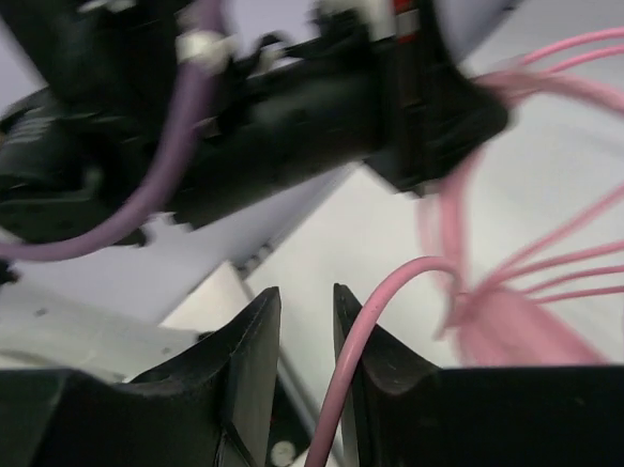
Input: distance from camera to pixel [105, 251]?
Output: about 67 centimeters
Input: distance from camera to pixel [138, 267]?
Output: about 71 centimeters
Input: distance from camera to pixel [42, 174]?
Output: about 17 centimeters
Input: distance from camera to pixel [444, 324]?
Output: about 47 centimeters
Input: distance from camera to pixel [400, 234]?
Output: about 58 centimeters
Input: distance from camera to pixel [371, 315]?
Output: about 11 centimeters
